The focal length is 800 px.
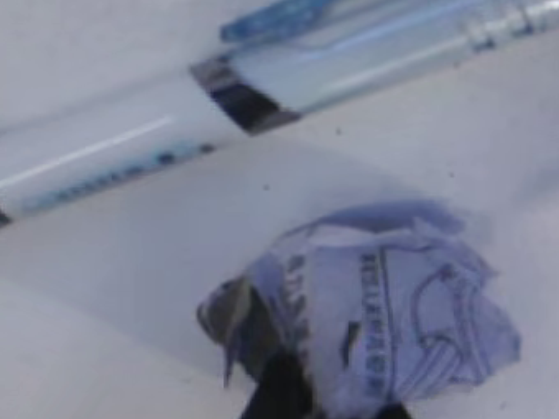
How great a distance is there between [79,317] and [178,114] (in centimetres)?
4.1

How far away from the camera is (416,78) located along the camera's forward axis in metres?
0.10

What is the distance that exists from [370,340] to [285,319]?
14 millimetres

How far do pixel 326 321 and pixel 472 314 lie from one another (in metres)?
0.02

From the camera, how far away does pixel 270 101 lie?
102 mm

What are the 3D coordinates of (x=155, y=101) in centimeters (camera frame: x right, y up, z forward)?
(-1.6, 1.4, 10.4)

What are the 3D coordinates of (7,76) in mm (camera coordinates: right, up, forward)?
(-36, 18, 111)

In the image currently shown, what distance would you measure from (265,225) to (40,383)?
0.150 ft

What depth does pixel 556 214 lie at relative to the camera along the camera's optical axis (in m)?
0.12

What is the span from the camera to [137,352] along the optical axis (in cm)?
12.9

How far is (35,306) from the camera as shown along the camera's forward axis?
0.13 metres

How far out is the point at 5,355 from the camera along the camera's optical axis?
13.0 centimetres

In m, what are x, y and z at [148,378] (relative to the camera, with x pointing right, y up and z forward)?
(-0.021, -0.027, 0.131)

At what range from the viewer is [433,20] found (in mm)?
99

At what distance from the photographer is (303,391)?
0.341 ft

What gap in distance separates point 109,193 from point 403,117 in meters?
0.04

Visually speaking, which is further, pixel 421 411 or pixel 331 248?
pixel 421 411

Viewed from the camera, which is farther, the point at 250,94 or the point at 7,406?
the point at 7,406

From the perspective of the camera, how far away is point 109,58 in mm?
109

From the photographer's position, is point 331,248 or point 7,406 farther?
point 7,406

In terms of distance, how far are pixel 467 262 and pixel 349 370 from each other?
0.093ft
